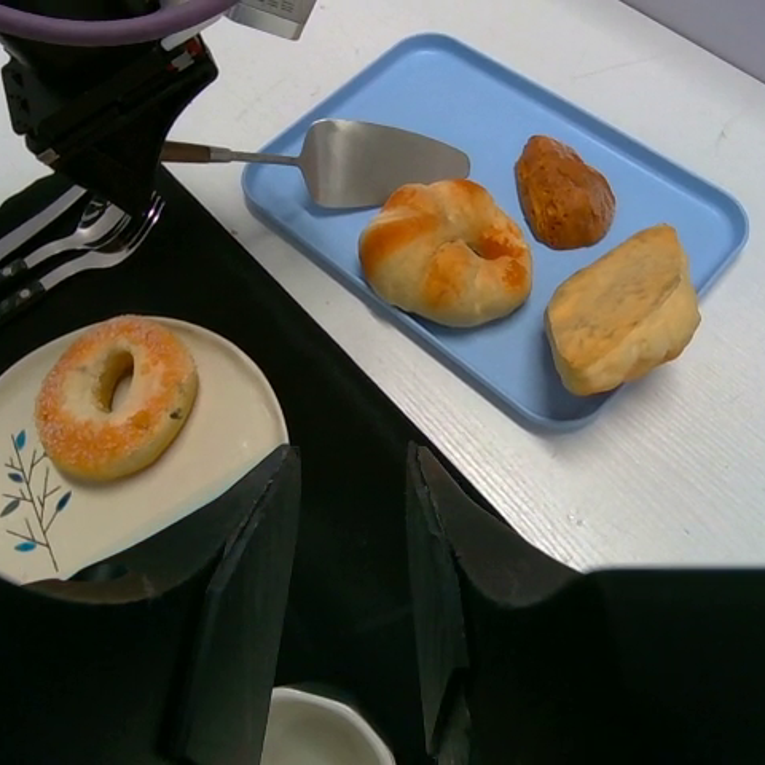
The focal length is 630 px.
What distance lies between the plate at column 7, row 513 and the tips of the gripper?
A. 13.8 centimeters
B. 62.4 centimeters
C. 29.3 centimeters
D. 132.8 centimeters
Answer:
C. 29.3 centimeters
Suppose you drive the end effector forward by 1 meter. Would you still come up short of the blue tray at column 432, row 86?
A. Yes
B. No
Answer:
B. No
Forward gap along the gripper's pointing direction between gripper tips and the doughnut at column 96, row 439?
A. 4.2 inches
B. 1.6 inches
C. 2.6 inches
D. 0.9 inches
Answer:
A. 4.2 inches
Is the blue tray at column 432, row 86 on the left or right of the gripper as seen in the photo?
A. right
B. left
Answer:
A. right
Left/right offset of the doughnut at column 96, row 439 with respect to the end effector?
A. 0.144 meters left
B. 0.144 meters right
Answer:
A. 0.144 meters left
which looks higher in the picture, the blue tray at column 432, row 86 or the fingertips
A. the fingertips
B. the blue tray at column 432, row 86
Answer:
B. the blue tray at column 432, row 86
